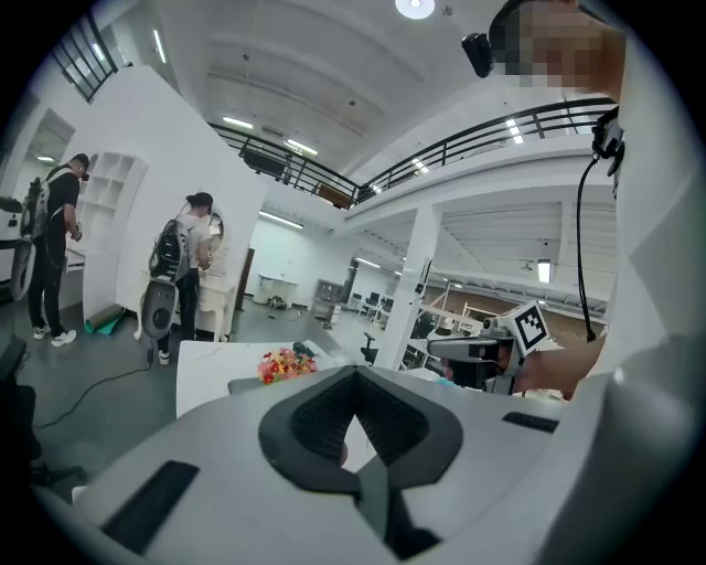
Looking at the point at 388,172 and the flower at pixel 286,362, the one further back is the point at 388,172.
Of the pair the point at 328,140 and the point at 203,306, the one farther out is the point at 328,140.
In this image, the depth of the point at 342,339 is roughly 12.8 feet.
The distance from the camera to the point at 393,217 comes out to 8.4 feet.
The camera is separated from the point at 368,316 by 19.1 feet.
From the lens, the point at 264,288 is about 13.0 feet away.
